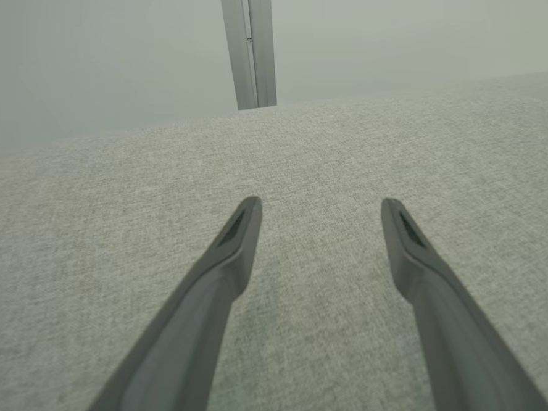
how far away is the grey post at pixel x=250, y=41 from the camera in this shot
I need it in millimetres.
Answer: Approximately 509mm.
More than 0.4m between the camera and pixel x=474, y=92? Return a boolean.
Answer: False
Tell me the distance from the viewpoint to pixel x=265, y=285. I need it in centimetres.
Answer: 12cm or so.
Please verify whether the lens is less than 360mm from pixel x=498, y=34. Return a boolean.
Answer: False
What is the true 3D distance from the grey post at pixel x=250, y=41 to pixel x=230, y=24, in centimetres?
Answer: Close to 4cm.
